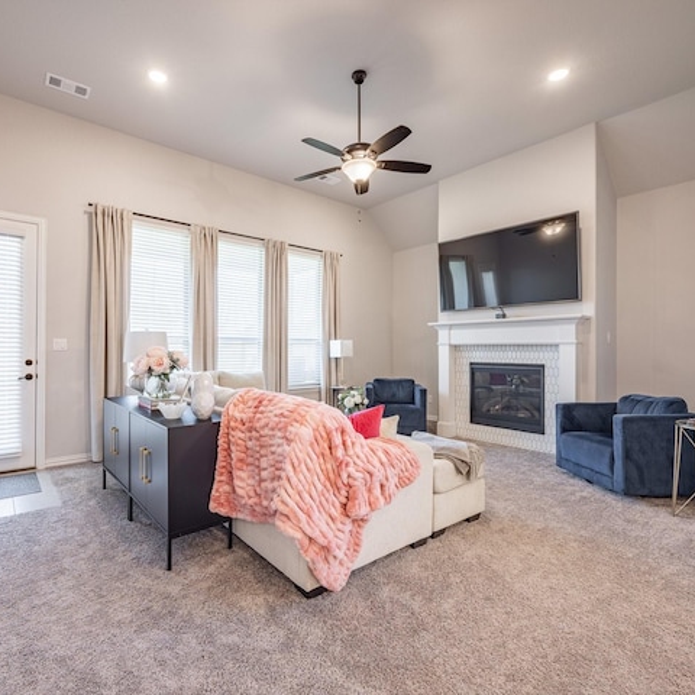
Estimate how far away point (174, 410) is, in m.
2.441
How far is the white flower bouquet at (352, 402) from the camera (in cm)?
382.6
